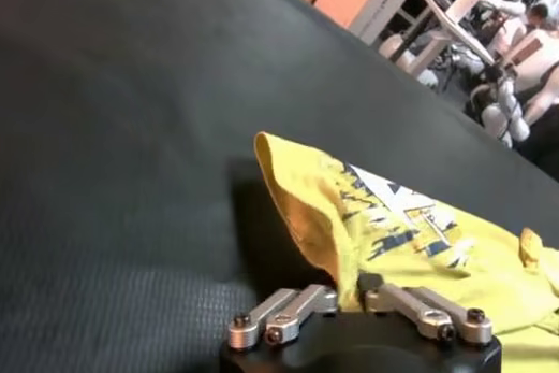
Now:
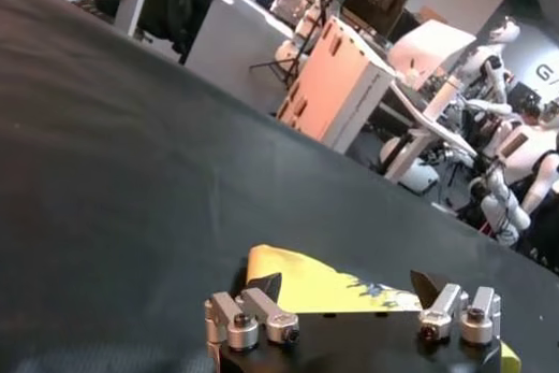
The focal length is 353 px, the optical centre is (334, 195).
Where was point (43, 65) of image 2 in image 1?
out of view
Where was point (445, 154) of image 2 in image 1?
[452, 58]
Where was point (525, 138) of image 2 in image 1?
[539, 44]
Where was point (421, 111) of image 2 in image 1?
[444, 11]
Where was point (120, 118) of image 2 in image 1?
[219, 28]
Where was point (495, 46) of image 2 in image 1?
out of view
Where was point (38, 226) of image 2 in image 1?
[210, 164]
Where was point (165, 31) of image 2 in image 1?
out of view
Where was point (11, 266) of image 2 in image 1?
[211, 209]
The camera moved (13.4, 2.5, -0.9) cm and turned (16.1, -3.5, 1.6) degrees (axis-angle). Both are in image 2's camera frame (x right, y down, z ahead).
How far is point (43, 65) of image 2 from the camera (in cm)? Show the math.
Match in image 1: out of view, so can't triangulate
Depth by eye ≈ 35.3 cm
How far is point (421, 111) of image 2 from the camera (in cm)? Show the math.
Match in image 1: (444, 11)
Lens distortion: small
Corrected for the turn = (444, 11) rotated by (-16.1, 3.5, -1.6) degrees = (453, 118)
Disparity in x = 453 - 421 = 32 px
Pixels from centre = 453 - 334 = 119 px
Depth = (focal length × move right - pixels from centre × move ahead) / disparity = (353 × 13.4 - 119 × (-0.9)) / 32 = (4730.2 - (-107.1)) / 32 = 4837.3 / 32 = 151.2 cm
